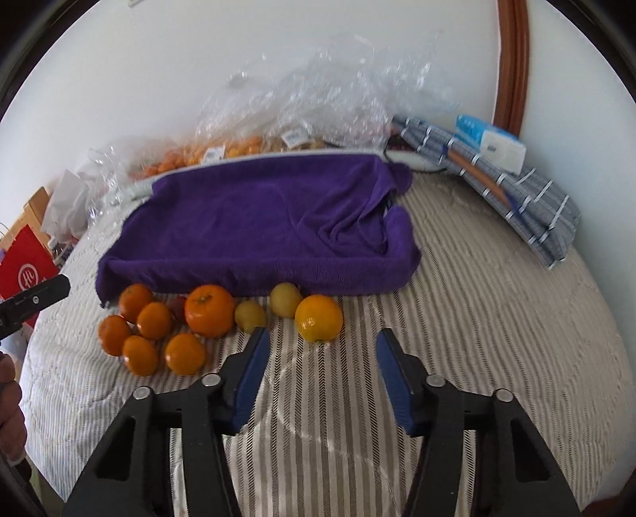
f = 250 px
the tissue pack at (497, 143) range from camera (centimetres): 26.9
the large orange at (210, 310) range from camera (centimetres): 16.5
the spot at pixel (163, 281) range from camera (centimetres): 20.5
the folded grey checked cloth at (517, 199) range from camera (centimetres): 21.4
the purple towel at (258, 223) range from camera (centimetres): 27.0
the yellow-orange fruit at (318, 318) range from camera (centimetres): 16.4
